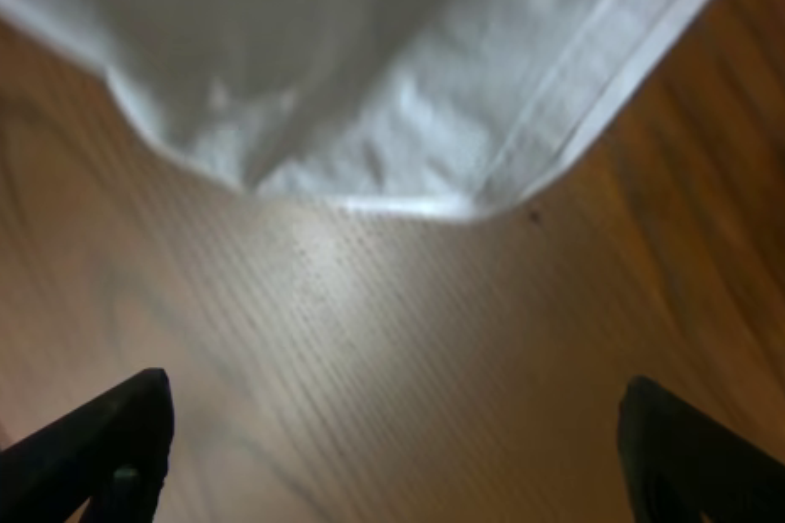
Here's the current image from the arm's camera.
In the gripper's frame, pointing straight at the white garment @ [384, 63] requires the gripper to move up.
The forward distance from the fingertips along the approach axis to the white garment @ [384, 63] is 5.9 in.
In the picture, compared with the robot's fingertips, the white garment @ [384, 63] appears higher.
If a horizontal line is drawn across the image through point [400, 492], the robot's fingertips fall above it.
